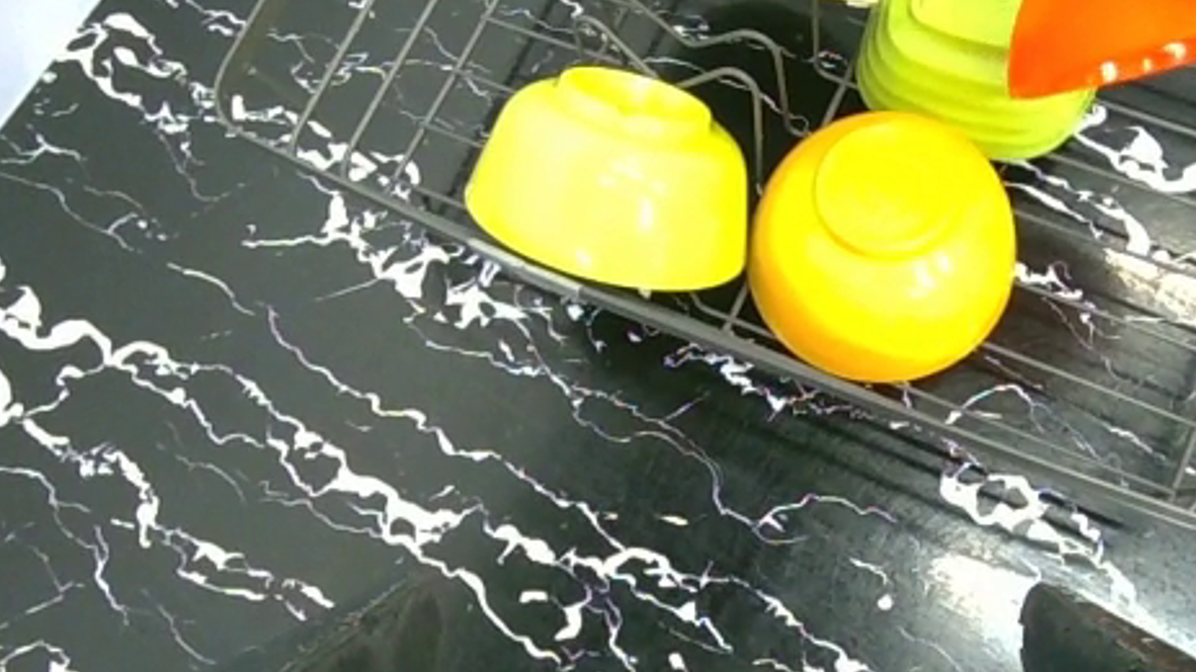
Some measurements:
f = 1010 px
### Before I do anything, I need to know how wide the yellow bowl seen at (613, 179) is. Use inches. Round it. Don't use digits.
four inches

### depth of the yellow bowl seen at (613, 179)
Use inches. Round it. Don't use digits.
fourteen inches

